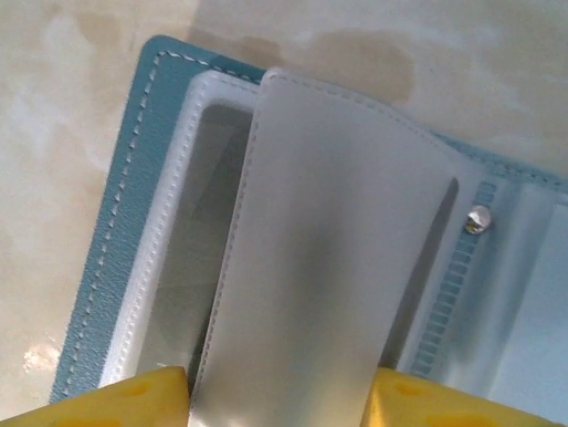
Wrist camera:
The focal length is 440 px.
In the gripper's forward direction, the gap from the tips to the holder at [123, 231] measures 2 cm.
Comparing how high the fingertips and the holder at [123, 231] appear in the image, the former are lower.
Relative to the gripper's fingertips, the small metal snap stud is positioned 4 cm to the right, 3 cm up and 1 cm forward.
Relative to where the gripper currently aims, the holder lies 3 cm to the left and 3 cm up.
